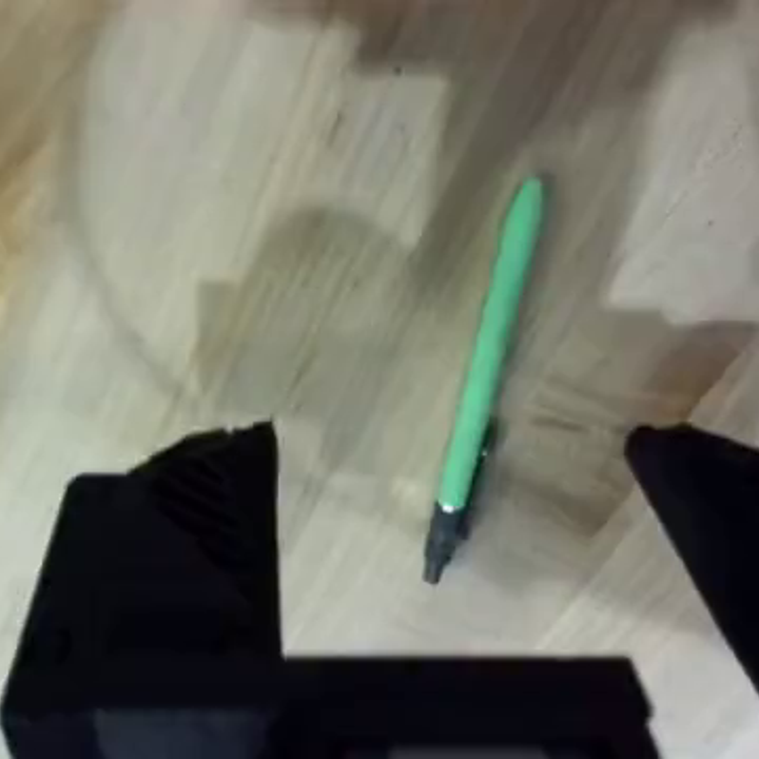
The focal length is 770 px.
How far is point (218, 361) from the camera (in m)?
0.28
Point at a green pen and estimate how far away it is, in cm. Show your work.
Pixel: (466, 450)
Endpoints: (433, 583), (535, 179)
Span in pixels = sqrt((535 - 433)^2 + (583 - 179)^2) = 417 px
Actual span: about 14.6 cm
Depth = focal length * actual span / span in pixels = 770 * 14.6 / 417 = 27.0 cm
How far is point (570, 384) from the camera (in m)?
0.26
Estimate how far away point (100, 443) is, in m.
0.30
